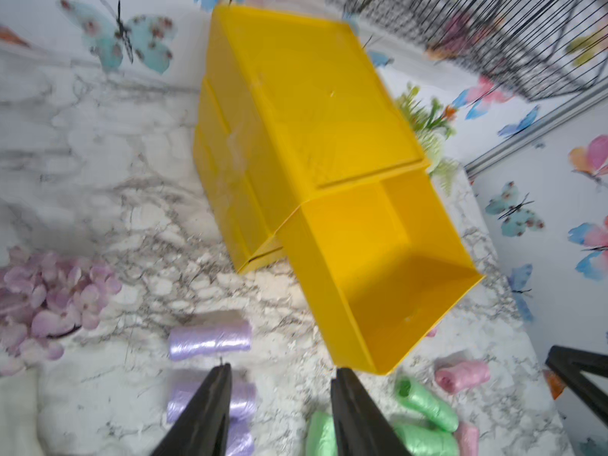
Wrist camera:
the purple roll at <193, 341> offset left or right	4.1 in to the left
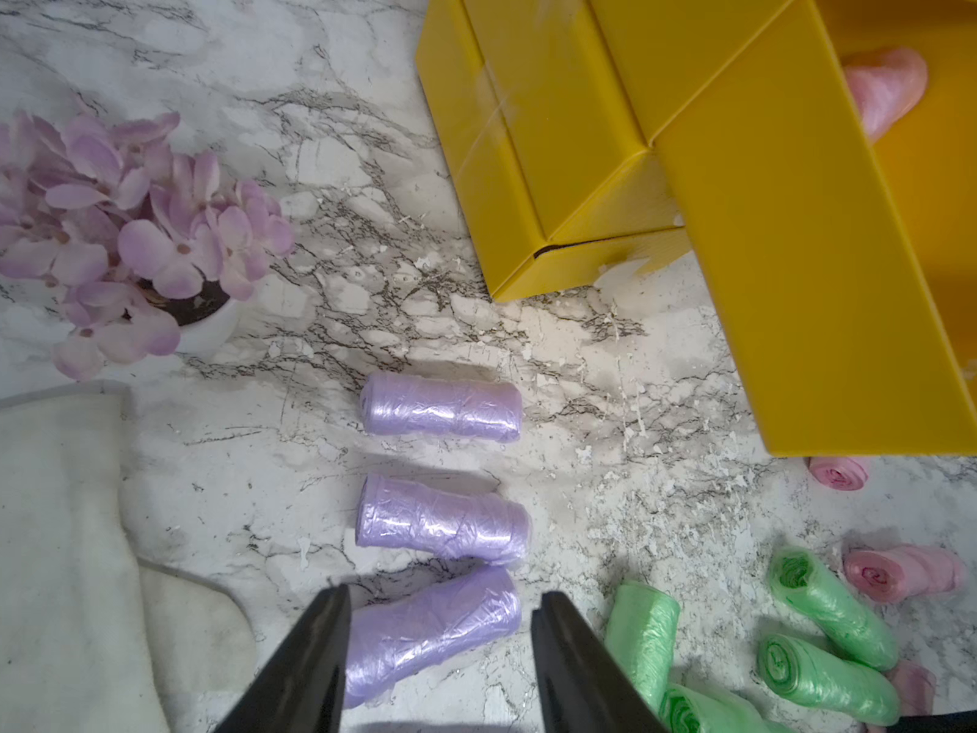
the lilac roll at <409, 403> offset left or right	0.6 in to the left
